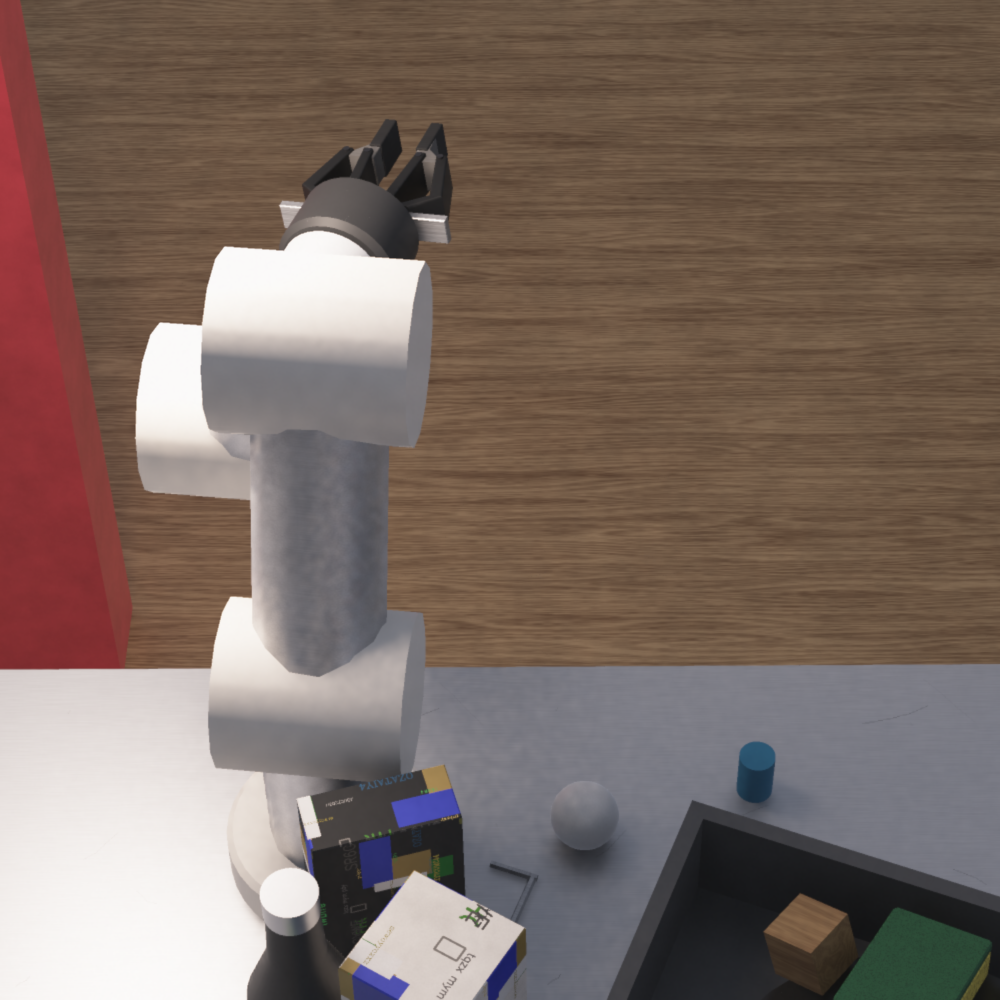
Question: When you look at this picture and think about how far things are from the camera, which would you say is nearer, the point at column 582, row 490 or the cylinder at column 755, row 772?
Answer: cylinder at column 755, row 772

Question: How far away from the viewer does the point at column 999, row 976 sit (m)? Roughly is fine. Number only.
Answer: 1.5

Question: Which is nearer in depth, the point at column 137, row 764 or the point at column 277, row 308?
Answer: point at column 277, row 308

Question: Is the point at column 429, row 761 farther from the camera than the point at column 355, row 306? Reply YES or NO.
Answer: YES

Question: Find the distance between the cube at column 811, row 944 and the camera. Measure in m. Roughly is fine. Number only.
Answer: 1.4

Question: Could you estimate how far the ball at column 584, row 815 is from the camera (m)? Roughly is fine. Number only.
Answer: 1.6

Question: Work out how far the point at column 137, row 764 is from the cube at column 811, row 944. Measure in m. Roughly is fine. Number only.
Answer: 0.5

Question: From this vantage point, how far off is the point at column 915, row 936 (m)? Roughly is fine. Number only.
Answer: 1.4

